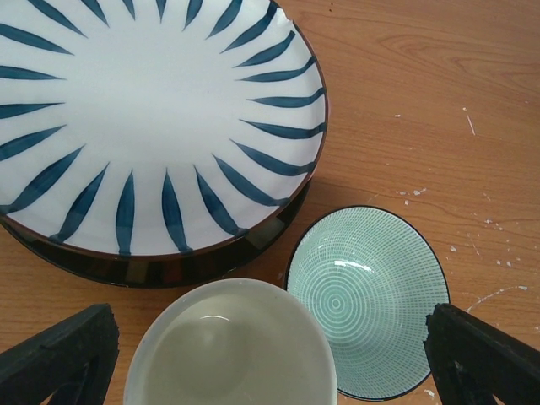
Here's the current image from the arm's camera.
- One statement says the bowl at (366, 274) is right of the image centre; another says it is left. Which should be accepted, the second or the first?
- the first
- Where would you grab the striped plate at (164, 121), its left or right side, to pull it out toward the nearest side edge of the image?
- left
